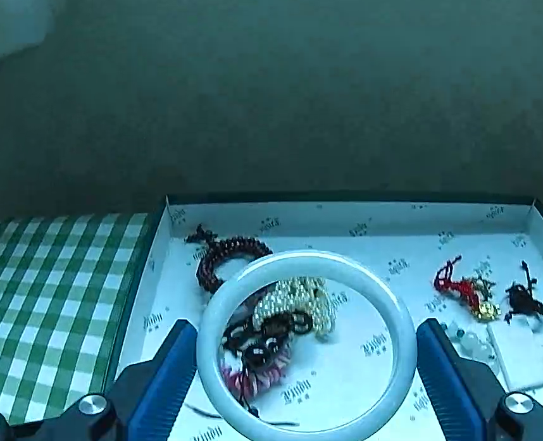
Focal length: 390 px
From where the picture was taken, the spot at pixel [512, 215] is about 30.7 centimeters away.
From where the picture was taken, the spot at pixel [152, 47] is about 39.4 centimeters away.
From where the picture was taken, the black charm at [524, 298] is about 24.0 centimeters away.
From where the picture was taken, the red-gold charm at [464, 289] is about 25.2 centimeters away.
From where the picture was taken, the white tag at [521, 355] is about 21.1 centimeters away.
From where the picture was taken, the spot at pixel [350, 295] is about 26.8 centimeters away.
